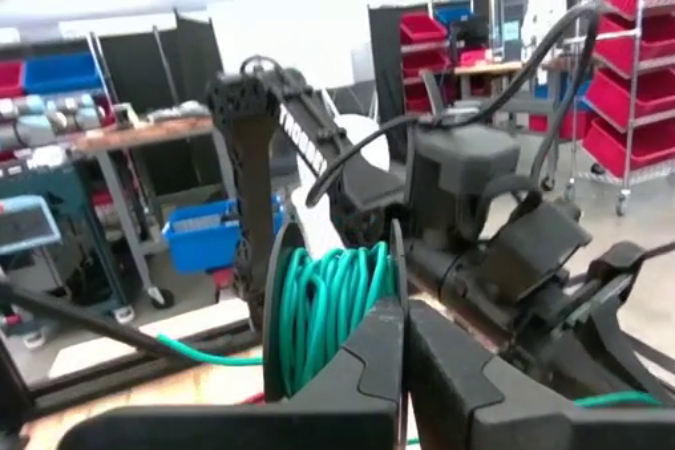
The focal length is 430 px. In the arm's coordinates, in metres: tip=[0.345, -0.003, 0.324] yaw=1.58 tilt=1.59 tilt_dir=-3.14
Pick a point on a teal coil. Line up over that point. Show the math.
Teal coil: at (334, 312)
Going straight down, the gripper lands at: (405, 314)
Offset right in the image ≈ -0.017 m
Offset up in the image ≈ -0.003 m
Image right, in the arm's axes = (cos(yaw), sin(yaw)) = (cos(1.58), sin(1.58)) = (-0.009, 1.000)
Image up, in the arm's axes = (-sin(yaw), cos(yaw)) = (-1.000, -0.009)
Move = offset right × image right + offset up × image up = -0.017 × (-0.009, 1.000) + (-0.003) × (-1.000, -0.009) = (0.003, -0.017) m
Target = tip + move = (0.345, -0.003) + (0.003, -0.017) = (0.348, -0.020) m
Length of the move = √(0.003² + (-0.017)²) = 0.017 m
Lined up before moving (within 0.02 m)? 0.017 < 0.02, so yes
